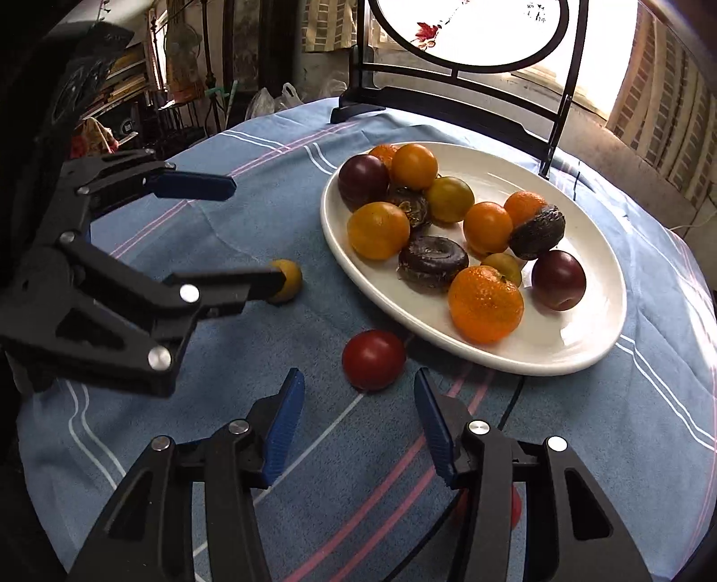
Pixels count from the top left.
Which side of the dark fruit seen at (559, 276), left or right from the camera's view, is farther from the red fruit seen at (374, 356) for a hand to reach in?
Options: right | left
right
If a robot that mixes up left and right were told to grab the one on the right in this view, which of the dark fruit seen at (559, 276) or the yellow-green fruit seen at (449, 197) would it grab?
Options: the yellow-green fruit | the dark fruit
the yellow-green fruit
